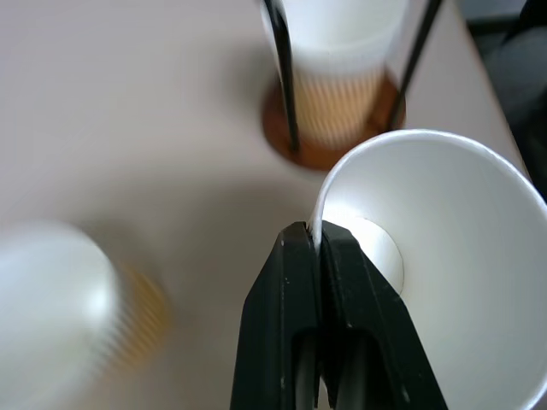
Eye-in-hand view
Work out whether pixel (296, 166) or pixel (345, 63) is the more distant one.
Pixel (296, 166).
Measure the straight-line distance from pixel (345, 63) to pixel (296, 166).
0.090 m.
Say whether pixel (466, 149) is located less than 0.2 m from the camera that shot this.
Yes.
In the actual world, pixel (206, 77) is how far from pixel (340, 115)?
0.129 m.
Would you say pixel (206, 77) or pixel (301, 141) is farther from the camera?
Pixel (206, 77).
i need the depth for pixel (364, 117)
0.229 m.
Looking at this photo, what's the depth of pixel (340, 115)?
0.214 m.
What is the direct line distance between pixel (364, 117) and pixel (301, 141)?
0.046 m.
